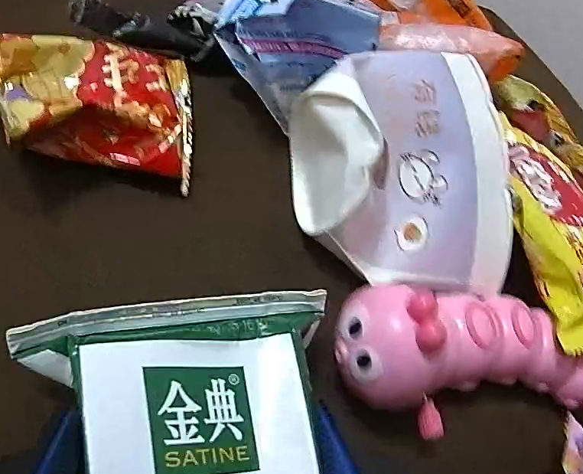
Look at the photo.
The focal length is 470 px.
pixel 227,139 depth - 191 millimetres
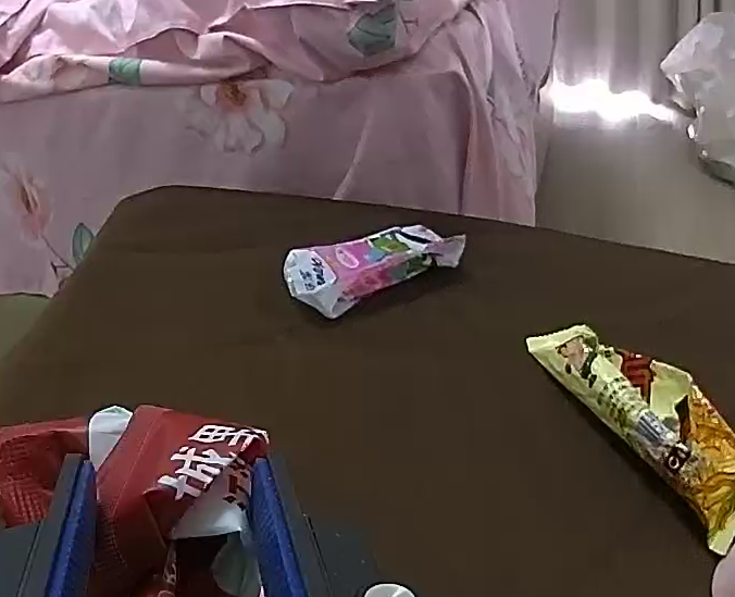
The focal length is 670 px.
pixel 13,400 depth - 314 millimetres
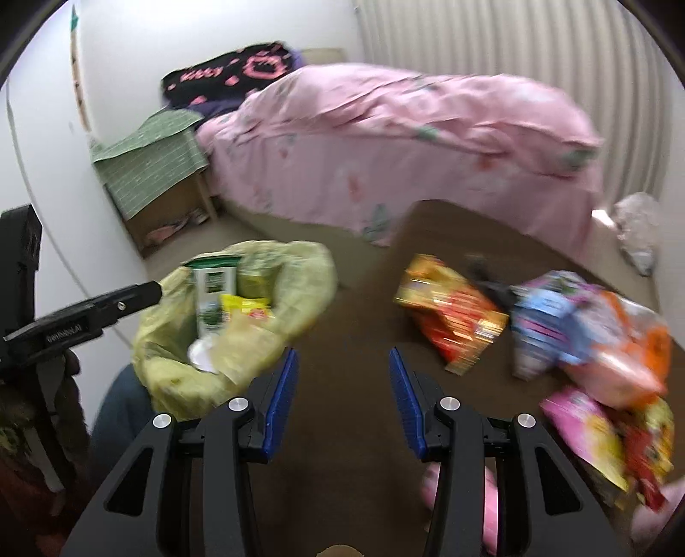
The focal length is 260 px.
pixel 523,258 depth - 259 millimetres
